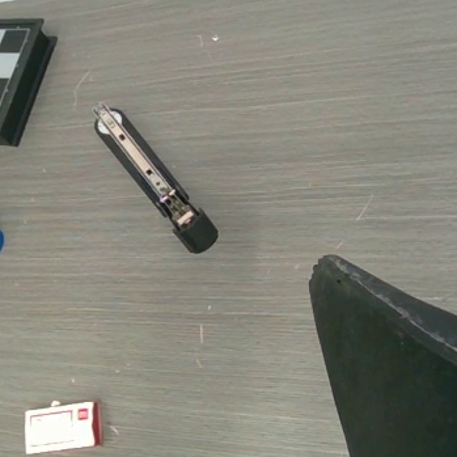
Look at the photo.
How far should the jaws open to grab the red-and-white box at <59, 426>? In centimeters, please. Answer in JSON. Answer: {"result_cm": 3.7}
